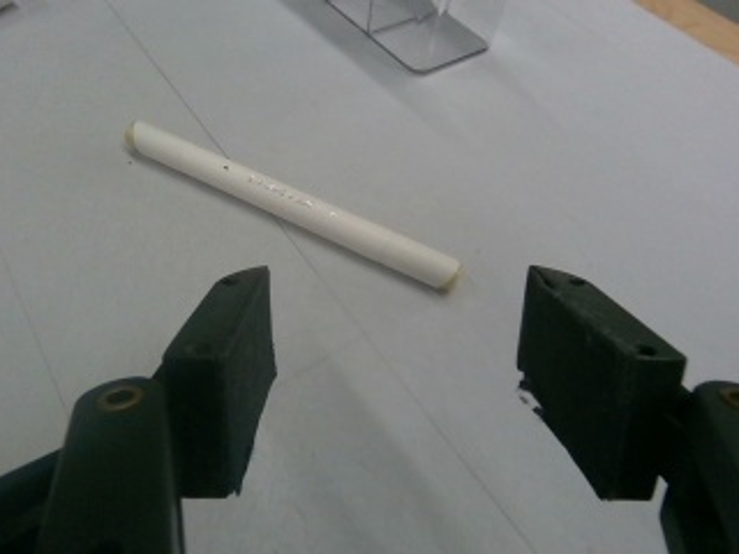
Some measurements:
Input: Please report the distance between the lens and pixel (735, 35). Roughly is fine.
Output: 37 cm
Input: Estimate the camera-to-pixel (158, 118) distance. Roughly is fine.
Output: 22 cm
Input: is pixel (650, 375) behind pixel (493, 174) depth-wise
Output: Nope
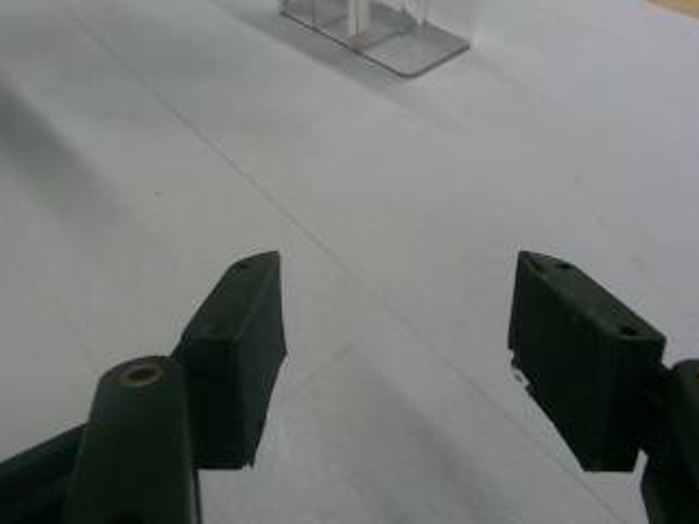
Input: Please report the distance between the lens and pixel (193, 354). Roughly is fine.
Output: 7 cm
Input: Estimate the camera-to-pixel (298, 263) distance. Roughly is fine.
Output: 19 cm
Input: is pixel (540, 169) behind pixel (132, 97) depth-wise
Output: Nope
